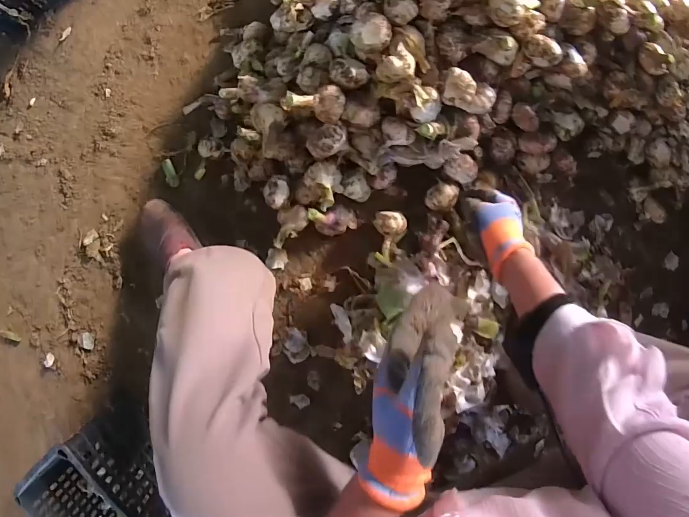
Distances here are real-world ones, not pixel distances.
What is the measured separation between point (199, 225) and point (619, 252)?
2.490 ft

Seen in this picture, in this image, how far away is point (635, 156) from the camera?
20.87 inches

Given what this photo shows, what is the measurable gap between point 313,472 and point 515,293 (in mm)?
271

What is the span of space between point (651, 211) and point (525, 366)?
1.503 feet

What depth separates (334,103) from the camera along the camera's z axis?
461mm

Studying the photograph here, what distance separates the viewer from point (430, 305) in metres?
0.284

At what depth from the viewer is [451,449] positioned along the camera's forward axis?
635 mm

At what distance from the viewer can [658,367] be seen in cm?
23.0

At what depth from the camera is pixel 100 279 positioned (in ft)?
2.114

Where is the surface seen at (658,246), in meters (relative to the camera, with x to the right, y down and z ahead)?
(0.601, -0.044, 0.568)

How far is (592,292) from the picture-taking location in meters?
0.582

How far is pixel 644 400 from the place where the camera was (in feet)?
0.729

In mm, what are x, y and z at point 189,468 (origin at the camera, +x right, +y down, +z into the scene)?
(-122, 155, 247)

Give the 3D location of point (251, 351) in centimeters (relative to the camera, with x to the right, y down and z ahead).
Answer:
(-10.4, 10.1, 41.1)

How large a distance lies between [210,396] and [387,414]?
15.9 centimetres

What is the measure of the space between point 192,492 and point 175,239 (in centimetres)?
40.6

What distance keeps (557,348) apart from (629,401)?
91 millimetres

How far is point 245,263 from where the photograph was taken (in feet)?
1.772
